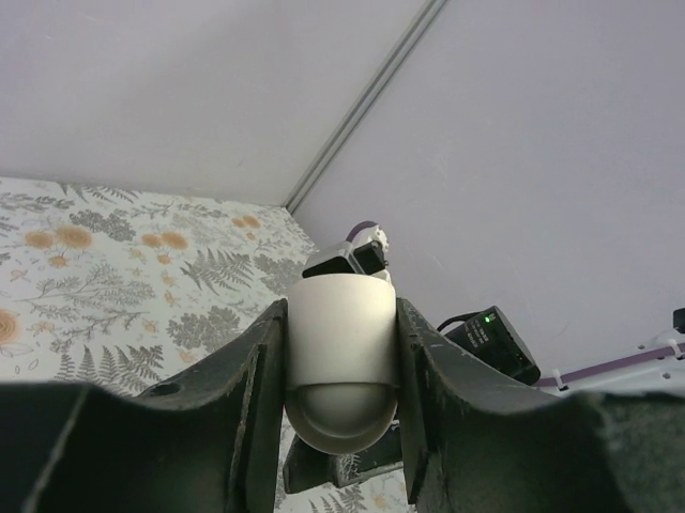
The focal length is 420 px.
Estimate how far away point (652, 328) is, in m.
0.685
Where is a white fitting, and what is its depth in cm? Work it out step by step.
Pixel: (340, 350)
Edge pixels: (341, 275), (341, 453)
Span in pixels = 453 − 275 = 178 px
Real span ≈ 5.3 cm
Distance from the camera = focal length × real span ÷ span in pixels = 420 × 5.3 ÷ 178 = 12.5 cm
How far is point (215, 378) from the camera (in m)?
0.082
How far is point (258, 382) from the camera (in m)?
0.089
